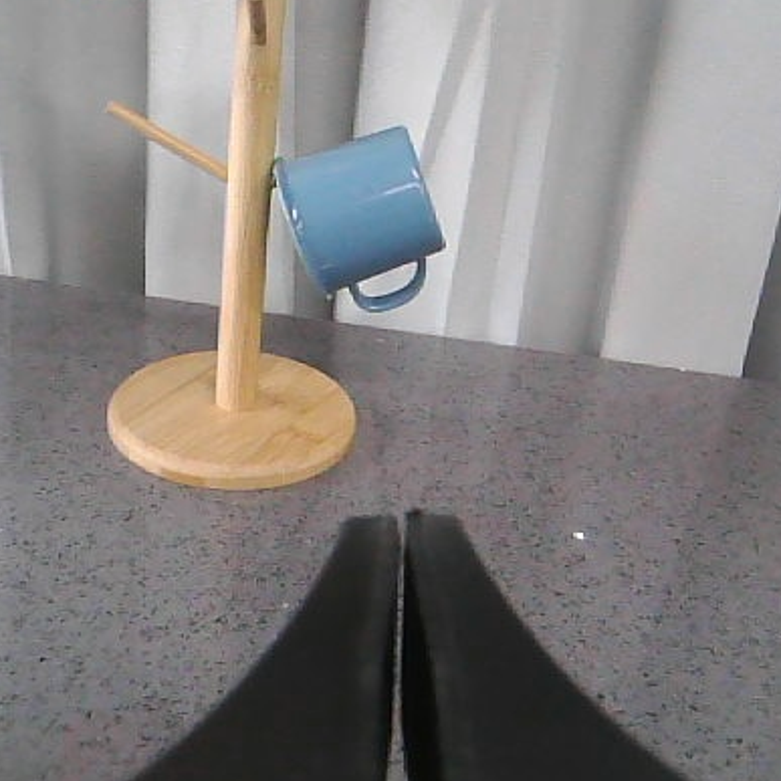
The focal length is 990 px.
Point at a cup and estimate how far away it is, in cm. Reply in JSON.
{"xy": [356, 200], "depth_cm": 46.5}
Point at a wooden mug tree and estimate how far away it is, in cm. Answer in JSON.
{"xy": [235, 416], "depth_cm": 52.5}
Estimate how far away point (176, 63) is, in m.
0.643
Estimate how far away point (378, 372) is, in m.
0.619
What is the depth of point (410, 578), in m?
0.097
